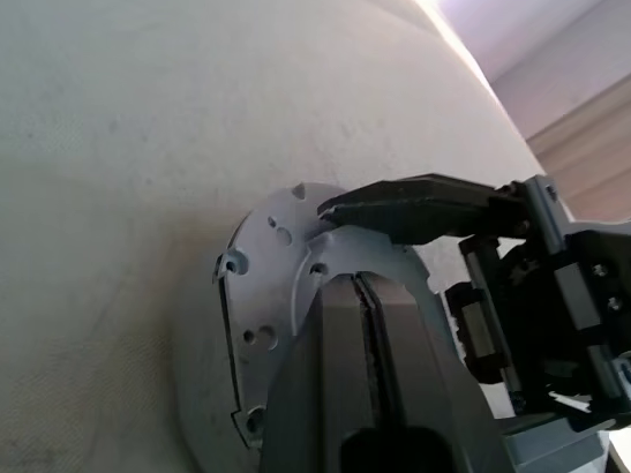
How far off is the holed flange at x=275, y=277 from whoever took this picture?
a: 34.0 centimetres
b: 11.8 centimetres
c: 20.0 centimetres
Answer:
b
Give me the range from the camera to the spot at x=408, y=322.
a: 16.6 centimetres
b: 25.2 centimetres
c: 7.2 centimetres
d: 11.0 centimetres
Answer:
c
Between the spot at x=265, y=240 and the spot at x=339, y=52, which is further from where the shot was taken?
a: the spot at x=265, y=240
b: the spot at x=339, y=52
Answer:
b
